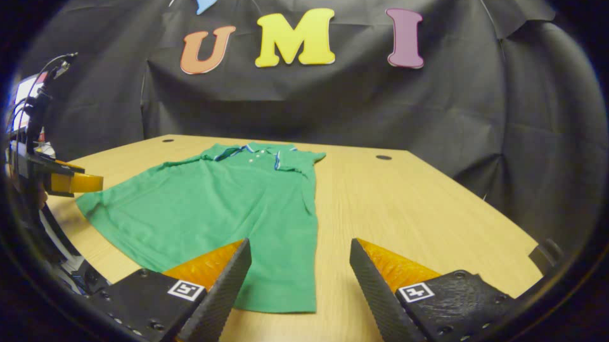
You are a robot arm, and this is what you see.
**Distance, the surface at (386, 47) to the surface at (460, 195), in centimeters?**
64.9 centimeters.

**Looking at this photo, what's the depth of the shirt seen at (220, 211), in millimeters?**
300 millimeters.

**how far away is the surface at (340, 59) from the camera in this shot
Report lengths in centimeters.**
66.0 centimeters.

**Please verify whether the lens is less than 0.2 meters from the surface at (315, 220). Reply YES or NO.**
NO.

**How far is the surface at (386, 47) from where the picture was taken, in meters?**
0.592 meters.

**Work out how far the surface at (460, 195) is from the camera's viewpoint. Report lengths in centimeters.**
34.9 centimeters.

